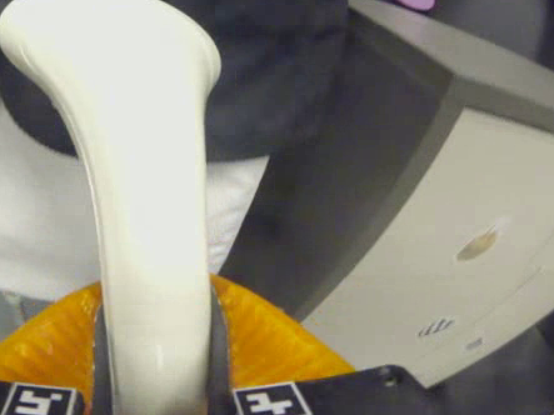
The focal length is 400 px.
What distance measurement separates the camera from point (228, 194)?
0.27m

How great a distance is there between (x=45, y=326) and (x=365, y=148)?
0.652 feet

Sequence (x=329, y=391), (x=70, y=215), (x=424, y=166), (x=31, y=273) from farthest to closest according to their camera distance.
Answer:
(x=31, y=273) > (x=70, y=215) > (x=424, y=166) > (x=329, y=391)

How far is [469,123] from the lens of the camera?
0.19 metres

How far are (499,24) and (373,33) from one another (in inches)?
32.37

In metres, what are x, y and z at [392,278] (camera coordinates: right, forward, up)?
(0.085, 0.279, -0.061)

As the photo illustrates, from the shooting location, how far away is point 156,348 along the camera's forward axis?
10.5 cm

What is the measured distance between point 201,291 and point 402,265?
18.7cm

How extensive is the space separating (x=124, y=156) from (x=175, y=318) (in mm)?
59

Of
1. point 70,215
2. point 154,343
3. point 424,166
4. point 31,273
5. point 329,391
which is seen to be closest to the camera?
point 329,391

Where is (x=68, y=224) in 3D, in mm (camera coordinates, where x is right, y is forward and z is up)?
(-136, 243, -18)

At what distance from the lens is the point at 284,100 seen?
9.35 inches

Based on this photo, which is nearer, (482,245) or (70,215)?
(70,215)

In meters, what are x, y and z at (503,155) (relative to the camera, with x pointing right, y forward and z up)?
(0.140, 0.214, 0.025)

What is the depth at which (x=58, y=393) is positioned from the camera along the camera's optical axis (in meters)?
0.07

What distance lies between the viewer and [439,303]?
33.9 centimetres

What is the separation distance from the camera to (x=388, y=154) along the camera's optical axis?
22.1 centimetres

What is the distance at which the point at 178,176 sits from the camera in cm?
12.3

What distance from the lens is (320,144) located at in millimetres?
277

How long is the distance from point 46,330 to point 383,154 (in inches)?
7.59

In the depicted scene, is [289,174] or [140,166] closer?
[140,166]

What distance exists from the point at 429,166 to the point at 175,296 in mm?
154

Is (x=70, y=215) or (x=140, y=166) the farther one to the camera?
(x=70, y=215)
